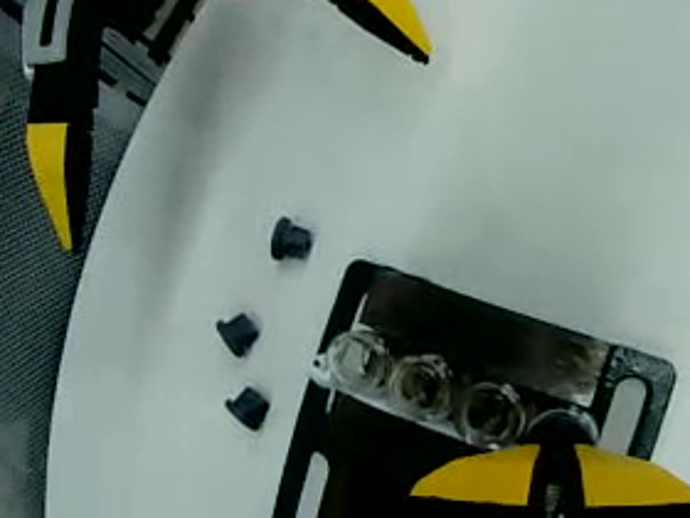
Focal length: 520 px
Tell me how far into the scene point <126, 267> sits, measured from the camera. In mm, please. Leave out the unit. 280
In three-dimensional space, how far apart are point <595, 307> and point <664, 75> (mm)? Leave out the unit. 105
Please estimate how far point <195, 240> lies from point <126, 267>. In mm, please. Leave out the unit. 55
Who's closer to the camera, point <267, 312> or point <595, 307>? point <595, 307>
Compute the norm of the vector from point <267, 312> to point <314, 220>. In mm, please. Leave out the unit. 46
